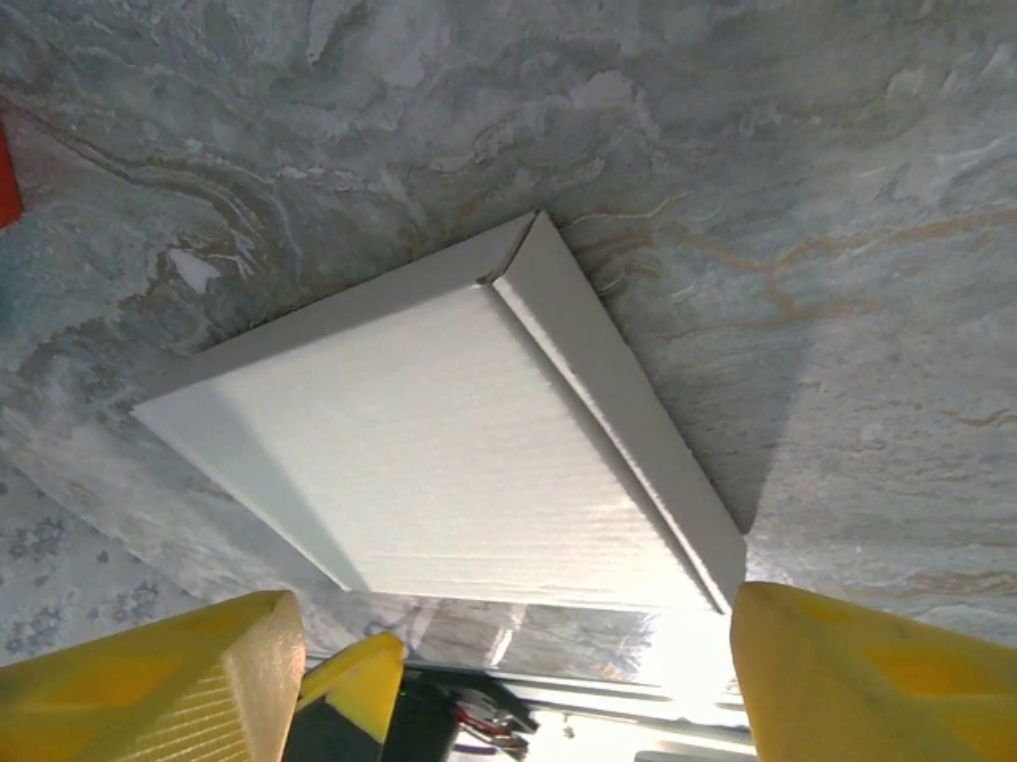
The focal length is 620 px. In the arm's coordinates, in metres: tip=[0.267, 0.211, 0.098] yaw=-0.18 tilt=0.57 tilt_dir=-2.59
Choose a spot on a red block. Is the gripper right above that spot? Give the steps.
Red block: pixel (8, 189)
Going straight down, the gripper lands at: (669, 292)
Offset right in the image ≈ -0.237 m
Offset up in the image ≈ -0.020 m (measured in the arm's xy plane; from this camera angle, the point appears above the landing spot)
Image right, in the arm's axes = (cos(yaw), sin(yaw)) = (cos(-0.18), sin(-0.18)) = (0.984, -0.179)
Image up, in the arm's axes = (-sin(yaw), cos(yaw)) = (0.179, 0.984)
Move = offset right * image right + offset up * image up = -0.237 * (0.984, -0.179) + (-0.020) * (0.179, 0.984) = (-0.237, 0.023) m
New position = tip + move = (0.267, 0.211) + (-0.237, 0.023) = (0.030, 0.234) m
Length of the move = sqrt((-0.237)^2 + 0.023^2) = 0.238 m
Lined up (within 0.02 m)? 0.238 >= 0.02, so no
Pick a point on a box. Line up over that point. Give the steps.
Box: pixel (450, 429)
Going straight down, the gripper lands at: (669, 292)
Offset right in the image ≈ -0.043 m
Offset up in the image ≈ -0.035 m
Image right, in the arm's axes = (cos(yaw), sin(yaw)) = (cos(-0.18), sin(-0.18)) = (0.984, -0.179)
Image up, in the arm's axes = (-sin(yaw), cos(yaw)) = (0.179, 0.984)
Move = offset right * image right + offset up * image up = -0.043 * (0.984, -0.179) + (-0.035) * (0.179, 0.984) = (-0.049, -0.027) m
New position = tip + move = (0.267, 0.211) + (-0.049, -0.027) = (0.218, 0.184) m
Length of the move = sqrt((-0.049)^2 + (-0.027)^2) = 0.056 m
Lined up before moving (within 0.02 m)? 0.056 >= 0.02, so no
